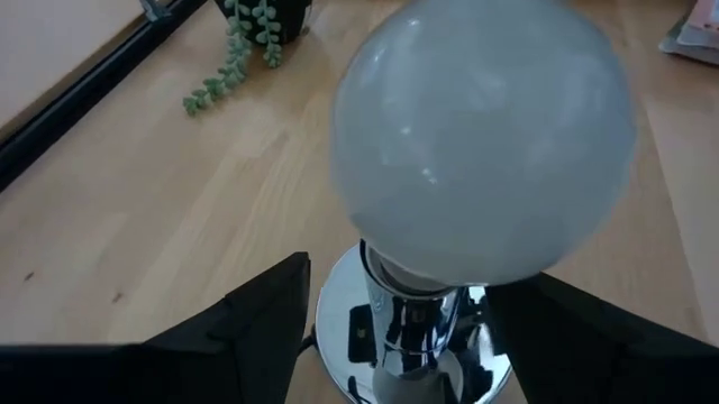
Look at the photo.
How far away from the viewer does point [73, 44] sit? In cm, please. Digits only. 42.2
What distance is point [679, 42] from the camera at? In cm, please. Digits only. 29.1
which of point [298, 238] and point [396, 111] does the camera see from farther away point [298, 238]
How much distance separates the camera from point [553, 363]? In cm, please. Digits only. 7.4
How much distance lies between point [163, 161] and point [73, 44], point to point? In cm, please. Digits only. 27.1
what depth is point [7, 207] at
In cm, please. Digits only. 27.7
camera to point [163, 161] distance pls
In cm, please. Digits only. 29.0
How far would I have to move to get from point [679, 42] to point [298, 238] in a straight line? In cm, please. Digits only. 33.9
